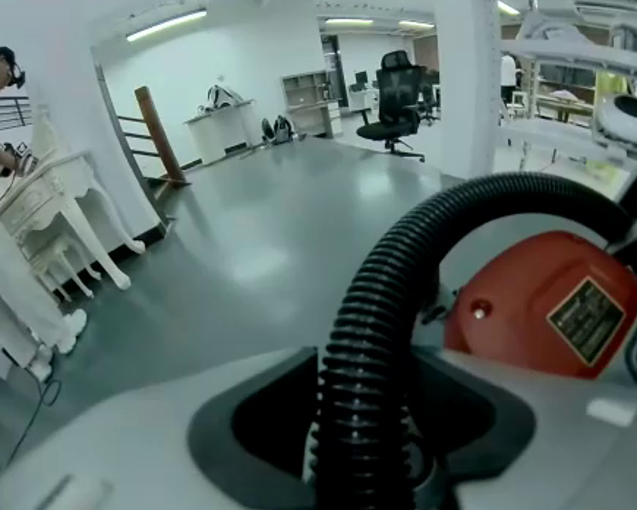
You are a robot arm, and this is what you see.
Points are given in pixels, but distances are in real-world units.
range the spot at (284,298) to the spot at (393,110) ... 2.21m.
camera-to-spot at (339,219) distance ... 1.06m.
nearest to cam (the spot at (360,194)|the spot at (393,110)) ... The spot at (360,194).
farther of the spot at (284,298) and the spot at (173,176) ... The spot at (173,176).
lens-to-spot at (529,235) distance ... 0.62m.
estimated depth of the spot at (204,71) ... 2.88m.
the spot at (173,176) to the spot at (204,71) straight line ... 2.05m.
